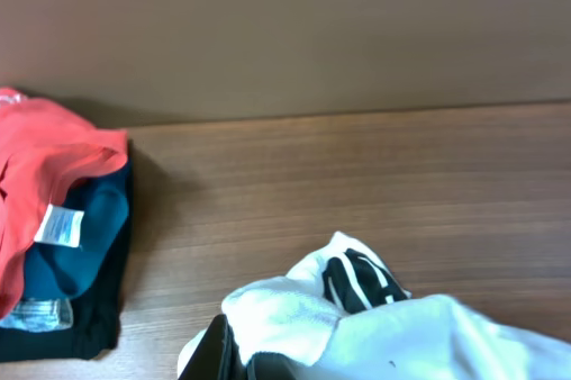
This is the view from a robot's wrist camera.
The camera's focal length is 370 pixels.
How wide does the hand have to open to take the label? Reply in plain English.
It's about 3.2cm across.
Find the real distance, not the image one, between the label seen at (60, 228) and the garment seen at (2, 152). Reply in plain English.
About 8.2cm.
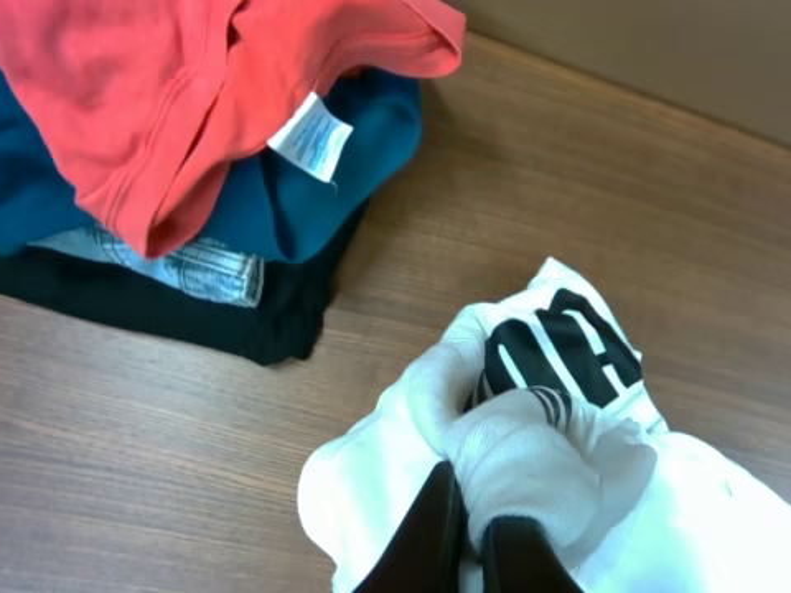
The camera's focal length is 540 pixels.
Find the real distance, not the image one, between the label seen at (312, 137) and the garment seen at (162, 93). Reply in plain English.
About 7.1cm.
